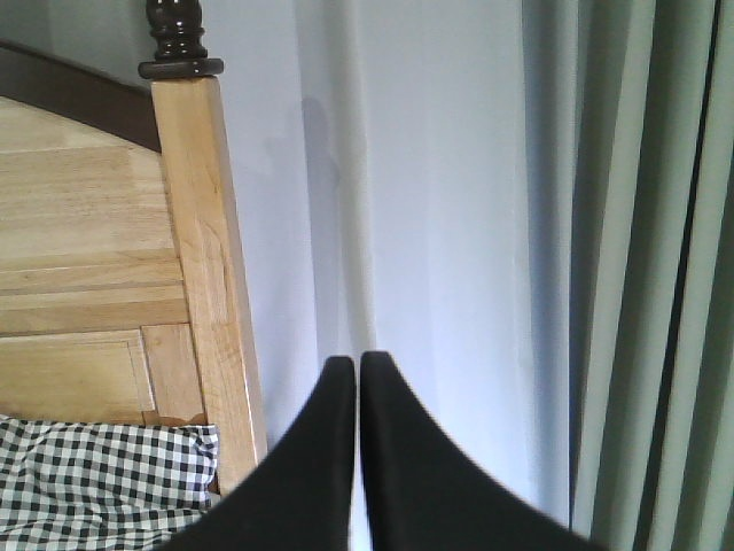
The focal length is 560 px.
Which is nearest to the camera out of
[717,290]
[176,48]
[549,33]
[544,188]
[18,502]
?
[176,48]

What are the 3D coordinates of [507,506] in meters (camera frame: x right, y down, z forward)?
(0.018, 0.030, 0.068)

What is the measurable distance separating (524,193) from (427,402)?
13.40 inches

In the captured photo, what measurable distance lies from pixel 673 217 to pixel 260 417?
2.230ft

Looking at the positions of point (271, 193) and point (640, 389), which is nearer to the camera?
point (271, 193)

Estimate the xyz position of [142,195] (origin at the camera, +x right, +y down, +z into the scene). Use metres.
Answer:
(-0.254, -0.067, 0.680)

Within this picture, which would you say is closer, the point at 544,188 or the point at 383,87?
the point at 383,87

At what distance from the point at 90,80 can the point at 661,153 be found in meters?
0.79

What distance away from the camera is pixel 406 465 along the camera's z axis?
3.04 inches

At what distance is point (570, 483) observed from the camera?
3.372 ft

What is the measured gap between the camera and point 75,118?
2.150 feet

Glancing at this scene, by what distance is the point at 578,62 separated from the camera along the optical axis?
815 millimetres

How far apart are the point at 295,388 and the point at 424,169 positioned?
384mm

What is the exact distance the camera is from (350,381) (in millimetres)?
104

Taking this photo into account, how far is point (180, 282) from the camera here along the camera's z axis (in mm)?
710

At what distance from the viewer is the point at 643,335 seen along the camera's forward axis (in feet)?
3.10

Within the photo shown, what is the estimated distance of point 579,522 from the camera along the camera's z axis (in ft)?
3.42

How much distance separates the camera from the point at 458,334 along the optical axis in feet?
2.75

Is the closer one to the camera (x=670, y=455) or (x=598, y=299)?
(x=598, y=299)

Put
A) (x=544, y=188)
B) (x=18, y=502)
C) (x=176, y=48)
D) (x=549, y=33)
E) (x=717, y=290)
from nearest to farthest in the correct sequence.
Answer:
(x=176, y=48) → (x=18, y=502) → (x=549, y=33) → (x=544, y=188) → (x=717, y=290)

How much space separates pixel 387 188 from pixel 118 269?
361 mm

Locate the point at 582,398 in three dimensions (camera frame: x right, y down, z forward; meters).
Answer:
(0.382, 0.249, 0.971)

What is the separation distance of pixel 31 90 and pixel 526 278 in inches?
26.27
